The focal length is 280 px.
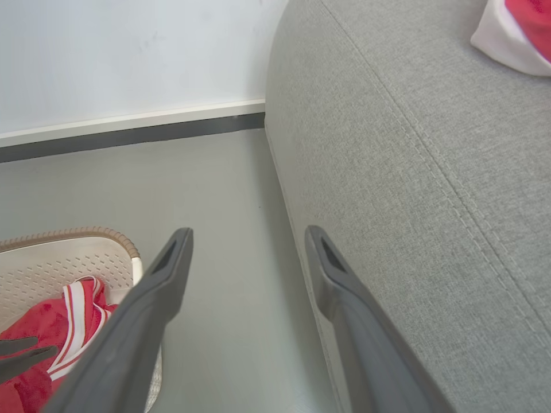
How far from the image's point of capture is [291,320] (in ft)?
1.352

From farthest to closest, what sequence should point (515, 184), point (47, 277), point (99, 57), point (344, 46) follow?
1. point (99, 57)
2. point (47, 277)
3. point (344, 46)
4. point (515, 184)

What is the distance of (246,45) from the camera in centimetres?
51.1

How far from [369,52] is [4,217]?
668 millimetres

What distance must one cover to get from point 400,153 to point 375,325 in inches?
5.71

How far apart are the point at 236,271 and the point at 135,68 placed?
0.401m

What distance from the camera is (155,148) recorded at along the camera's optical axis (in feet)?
1.997

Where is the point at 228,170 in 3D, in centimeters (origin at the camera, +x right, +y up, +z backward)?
(-9.8, 7.4, -58.1)

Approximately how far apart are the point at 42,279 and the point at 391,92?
47.2 centimetres

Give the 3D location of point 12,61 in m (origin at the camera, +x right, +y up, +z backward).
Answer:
(-0.436, 0.244, -0.436)

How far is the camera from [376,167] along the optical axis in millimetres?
200

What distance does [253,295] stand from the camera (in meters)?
0.433

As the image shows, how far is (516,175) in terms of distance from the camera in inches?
5.79

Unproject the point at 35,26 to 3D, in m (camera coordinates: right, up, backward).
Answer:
(-0.370, 0.280, -0.410)

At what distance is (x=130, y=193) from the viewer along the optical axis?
1.768 ft

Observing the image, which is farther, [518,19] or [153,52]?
[153,52]

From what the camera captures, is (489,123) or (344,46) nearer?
(489,123)

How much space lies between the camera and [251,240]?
0.491 metres

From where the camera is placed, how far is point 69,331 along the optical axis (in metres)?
0.327

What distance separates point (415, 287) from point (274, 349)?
289 mm

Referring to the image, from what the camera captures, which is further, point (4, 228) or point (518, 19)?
point (4, 228)

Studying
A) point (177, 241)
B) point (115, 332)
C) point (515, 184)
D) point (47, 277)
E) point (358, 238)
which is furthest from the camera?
point (47, 277)

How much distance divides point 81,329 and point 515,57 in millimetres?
494
